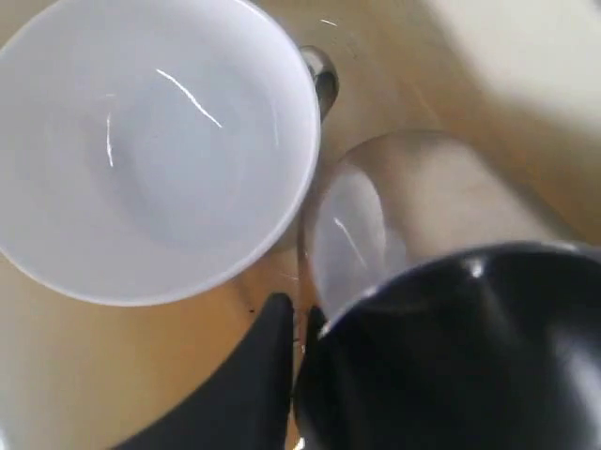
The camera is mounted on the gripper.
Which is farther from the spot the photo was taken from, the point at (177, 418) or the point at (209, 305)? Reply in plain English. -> That's the point at (209, 305).
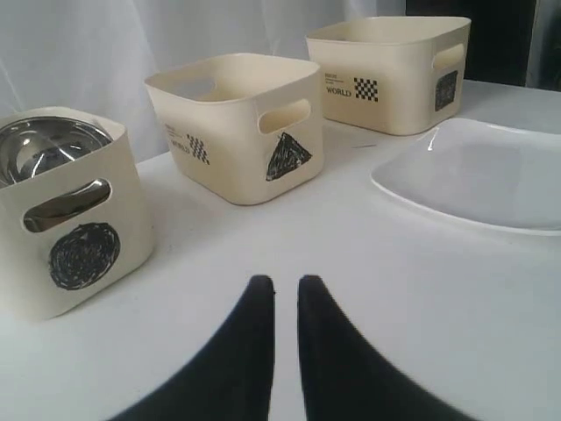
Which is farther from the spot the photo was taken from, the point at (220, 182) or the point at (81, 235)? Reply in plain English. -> That's the point at (220, 182).
